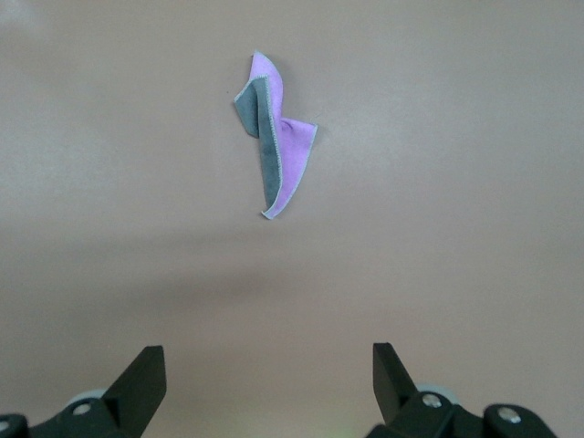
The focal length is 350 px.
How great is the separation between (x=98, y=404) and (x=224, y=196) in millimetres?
542

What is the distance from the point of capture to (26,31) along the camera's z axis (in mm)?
594

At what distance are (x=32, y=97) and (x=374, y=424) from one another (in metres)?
0.875

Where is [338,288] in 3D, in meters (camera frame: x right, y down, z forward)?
(0.083, 0.127, 0.655)

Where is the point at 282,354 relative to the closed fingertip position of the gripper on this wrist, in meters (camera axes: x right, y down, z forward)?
(-0.012, 0.196, 0.508)

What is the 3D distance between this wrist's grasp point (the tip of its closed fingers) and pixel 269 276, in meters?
0.491

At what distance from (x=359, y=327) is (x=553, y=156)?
0.465 m

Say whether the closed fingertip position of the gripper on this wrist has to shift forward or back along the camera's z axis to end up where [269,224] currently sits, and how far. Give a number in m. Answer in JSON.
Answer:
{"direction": "forward", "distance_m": 0.476}

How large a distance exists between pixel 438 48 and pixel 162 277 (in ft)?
2.083

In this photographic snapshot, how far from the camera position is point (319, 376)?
67.8 cm

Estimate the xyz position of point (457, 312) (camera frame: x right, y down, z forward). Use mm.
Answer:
(308, 173, 661)

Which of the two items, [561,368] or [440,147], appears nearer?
[440,147]

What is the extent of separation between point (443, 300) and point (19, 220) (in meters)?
0.794

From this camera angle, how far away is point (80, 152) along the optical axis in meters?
0.620

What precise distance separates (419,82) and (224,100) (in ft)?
1.109

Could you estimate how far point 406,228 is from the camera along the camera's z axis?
64.0cm

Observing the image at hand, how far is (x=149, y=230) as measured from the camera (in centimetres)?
63.9

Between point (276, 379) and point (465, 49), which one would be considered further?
point (276, 379)

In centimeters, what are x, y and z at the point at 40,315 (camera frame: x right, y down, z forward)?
(-47.8, 17.9, 65.8)

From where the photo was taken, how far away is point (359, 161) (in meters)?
0.625

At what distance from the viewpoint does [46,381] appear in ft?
2.212

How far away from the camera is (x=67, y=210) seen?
24.95 inches

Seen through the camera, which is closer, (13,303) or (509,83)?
(509,83)

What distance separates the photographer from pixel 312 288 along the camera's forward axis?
65.5cm

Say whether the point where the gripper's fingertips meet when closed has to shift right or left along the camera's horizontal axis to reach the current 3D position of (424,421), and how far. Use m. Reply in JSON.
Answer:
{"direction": "right", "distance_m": 0.047}
